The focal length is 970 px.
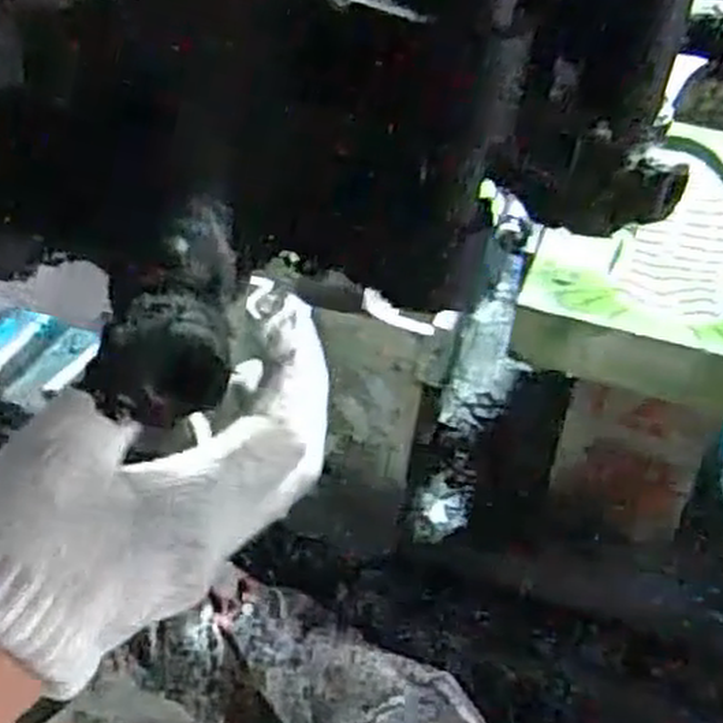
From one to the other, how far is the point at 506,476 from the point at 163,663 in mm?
288

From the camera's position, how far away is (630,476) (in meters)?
0.669

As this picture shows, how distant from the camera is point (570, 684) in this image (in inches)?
28.25

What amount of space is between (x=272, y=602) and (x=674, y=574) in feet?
0.911

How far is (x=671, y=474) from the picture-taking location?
65.9 centimetres

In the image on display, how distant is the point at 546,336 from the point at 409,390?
86mm

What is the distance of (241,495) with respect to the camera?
0.324 meters

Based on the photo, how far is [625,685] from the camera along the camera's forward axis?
70.5 centimetres

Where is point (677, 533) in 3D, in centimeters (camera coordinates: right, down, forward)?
(21.4, 11.7, 66.0)

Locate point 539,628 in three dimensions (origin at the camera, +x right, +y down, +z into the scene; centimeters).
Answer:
(13.0, 19.5, 70.6)

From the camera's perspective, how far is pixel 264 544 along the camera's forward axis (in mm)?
719

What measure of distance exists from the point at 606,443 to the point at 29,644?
1.534ft

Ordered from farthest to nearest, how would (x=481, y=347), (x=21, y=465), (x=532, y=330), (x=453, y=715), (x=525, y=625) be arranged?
(x=481, y=347), (x=525, y=625), (x=453, y=715), (x=532, y=330), (x=21, y=465)

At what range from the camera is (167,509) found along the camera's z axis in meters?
0.310

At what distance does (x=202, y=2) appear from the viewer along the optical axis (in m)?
0.192

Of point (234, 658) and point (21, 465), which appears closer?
point (21, 465)

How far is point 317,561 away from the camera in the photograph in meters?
0.721

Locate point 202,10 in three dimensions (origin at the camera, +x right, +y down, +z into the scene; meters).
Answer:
(-0.031, -0.069, 0.193)

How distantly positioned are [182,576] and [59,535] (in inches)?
1.80

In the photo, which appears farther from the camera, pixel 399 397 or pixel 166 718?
pixel 166 718

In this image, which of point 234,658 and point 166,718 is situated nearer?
point 234,658

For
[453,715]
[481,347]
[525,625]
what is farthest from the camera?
[481,347]

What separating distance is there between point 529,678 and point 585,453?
0.603 feet
